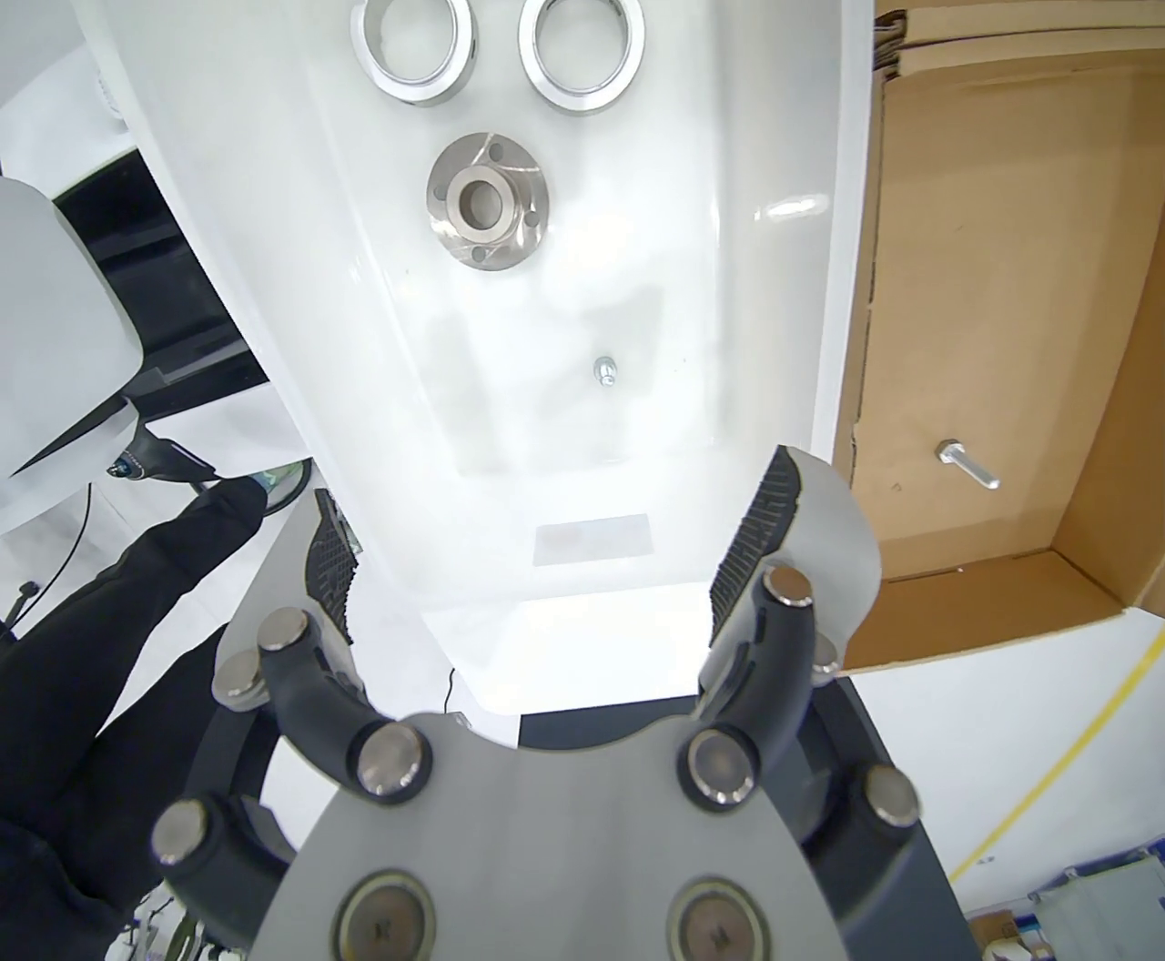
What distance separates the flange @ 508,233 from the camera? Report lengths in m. About 0.193 m.
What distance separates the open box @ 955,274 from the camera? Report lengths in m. About 0.209 m.
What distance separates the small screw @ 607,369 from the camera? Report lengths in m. About 0.239 m.
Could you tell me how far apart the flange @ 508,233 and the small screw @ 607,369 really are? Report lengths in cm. About 8.3 cm.
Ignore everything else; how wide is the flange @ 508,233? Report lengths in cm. About 5.5 cm.
